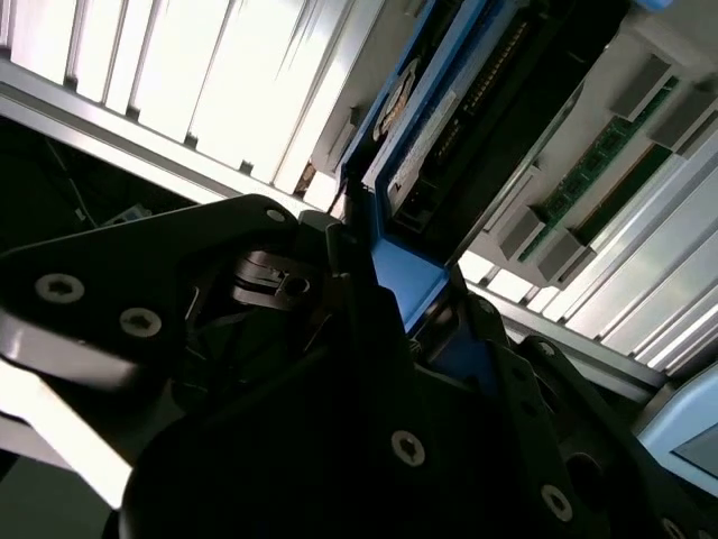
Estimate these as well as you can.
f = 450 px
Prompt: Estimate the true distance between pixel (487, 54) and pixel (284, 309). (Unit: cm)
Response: 8.3 cm.

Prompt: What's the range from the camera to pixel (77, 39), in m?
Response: 0.265 m.

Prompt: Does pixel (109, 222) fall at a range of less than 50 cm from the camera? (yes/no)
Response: No.

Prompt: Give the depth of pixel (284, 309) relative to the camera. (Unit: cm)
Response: 10.8 cm.

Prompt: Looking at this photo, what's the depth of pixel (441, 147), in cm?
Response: 12.2 cm.

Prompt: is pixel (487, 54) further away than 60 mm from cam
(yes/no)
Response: Yes.

